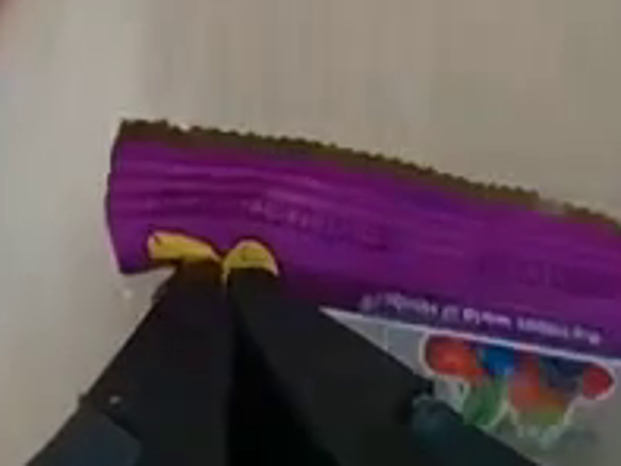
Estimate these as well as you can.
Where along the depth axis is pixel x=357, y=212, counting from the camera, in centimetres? around 11.7 cm
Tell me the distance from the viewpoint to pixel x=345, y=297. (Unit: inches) around 4.6 in
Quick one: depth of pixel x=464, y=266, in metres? around 0.122 m
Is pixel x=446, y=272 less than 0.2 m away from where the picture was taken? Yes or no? yes
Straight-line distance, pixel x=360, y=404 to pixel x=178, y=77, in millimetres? around 70 mm
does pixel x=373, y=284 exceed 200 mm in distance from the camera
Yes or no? no
